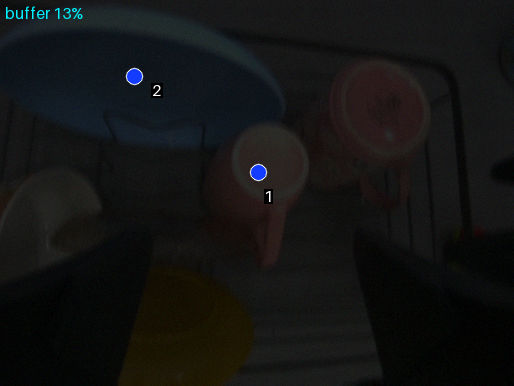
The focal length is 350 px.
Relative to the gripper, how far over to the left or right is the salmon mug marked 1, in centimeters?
Maybe 0.4 cm to the right.
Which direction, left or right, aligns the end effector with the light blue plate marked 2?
Left, no doubt.
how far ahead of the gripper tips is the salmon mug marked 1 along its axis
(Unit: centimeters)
About 8.9 cm along the axis.
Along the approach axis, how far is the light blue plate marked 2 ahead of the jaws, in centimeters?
The light blue plate marked 2 is 15.5 cm ahead.
